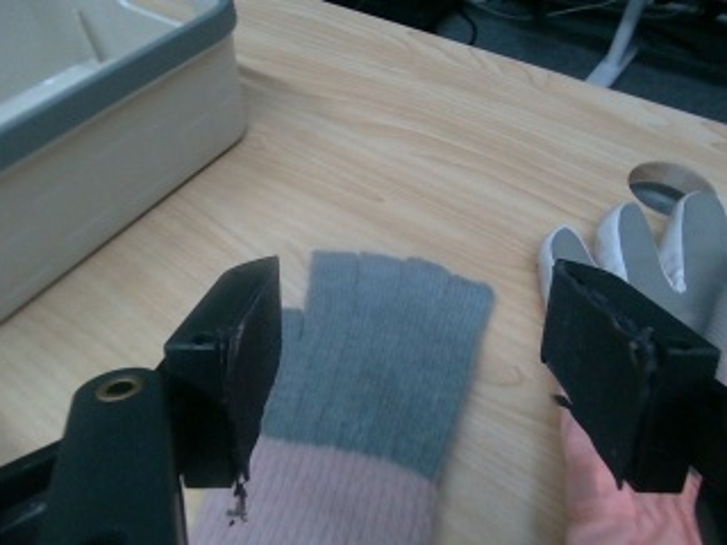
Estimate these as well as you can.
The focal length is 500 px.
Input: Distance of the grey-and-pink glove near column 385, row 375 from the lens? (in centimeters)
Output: ~21.9 cm.
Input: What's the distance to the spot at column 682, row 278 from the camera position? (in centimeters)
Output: ~22.2 cm.
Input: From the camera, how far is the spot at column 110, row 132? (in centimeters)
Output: ~24.0 cm.
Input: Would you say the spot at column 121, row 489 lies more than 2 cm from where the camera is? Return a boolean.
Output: True
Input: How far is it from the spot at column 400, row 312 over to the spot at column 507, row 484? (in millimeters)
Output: ~90 mm.
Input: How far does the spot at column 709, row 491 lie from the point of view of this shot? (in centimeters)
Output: ~6.6 cm.
